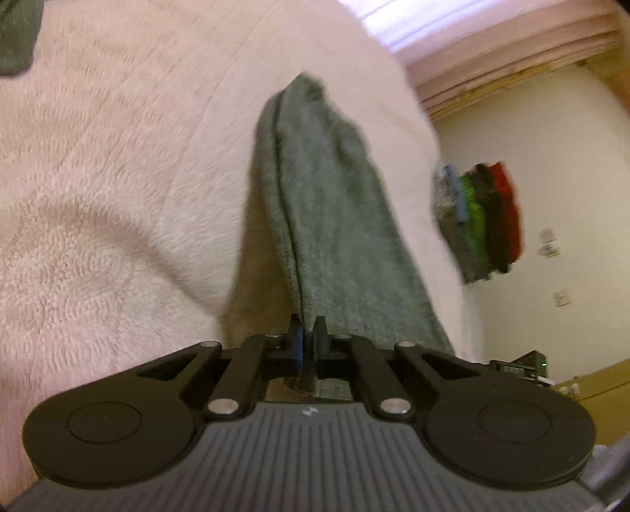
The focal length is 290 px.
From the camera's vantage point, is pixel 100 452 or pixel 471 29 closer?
pixel 100 452

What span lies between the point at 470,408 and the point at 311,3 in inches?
25.39

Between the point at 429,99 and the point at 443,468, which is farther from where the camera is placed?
the point at 429,99

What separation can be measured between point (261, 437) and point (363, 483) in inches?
0.90

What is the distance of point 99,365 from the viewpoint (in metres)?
0.10

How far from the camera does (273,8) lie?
11.43 inches

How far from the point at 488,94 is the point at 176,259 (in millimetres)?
2488

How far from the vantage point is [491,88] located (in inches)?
64.65

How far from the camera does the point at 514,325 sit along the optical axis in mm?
1412

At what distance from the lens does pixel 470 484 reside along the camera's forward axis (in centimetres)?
3.5

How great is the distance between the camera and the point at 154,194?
137mm

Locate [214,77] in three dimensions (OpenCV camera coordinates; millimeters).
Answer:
(-76, -139, 189)

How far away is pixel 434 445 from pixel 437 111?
2422 mm

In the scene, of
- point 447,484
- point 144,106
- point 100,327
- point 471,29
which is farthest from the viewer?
point 471,29

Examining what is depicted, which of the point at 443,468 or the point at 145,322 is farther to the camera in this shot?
the point at 145,322

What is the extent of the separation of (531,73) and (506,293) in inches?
66.14

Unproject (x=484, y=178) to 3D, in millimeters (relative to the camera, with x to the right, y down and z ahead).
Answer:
(502, -225, 725)

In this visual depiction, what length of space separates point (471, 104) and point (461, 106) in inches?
3.84

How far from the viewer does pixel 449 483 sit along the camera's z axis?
36 millimetres

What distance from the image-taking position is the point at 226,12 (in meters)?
0.22

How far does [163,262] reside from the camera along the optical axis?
13.6 cm

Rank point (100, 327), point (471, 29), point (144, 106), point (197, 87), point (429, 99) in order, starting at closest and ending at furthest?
point (100, 327) → point (144, 106) → point (197, 87) → point (471, 29) → point (429, 99)

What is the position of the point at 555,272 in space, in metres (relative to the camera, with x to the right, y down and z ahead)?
(1.458, 0.100, 1.299)
